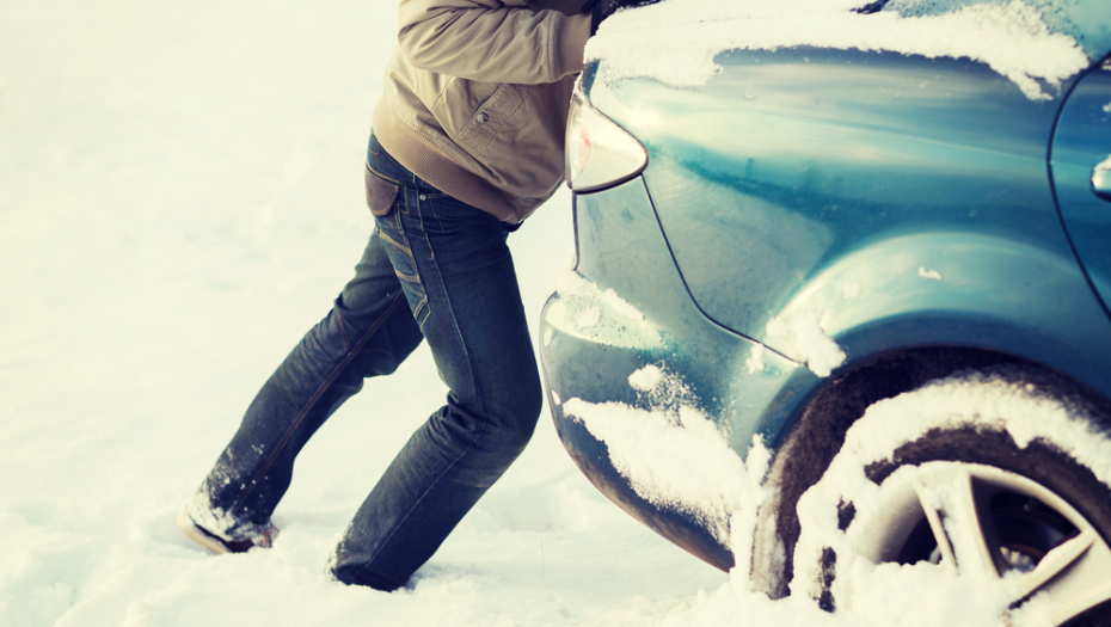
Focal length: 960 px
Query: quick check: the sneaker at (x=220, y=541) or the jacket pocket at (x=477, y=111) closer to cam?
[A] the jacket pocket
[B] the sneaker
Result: A
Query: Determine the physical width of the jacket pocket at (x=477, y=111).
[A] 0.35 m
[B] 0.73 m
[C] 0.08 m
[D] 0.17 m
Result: D
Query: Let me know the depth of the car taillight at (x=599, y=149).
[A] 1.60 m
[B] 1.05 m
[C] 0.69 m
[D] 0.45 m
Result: A
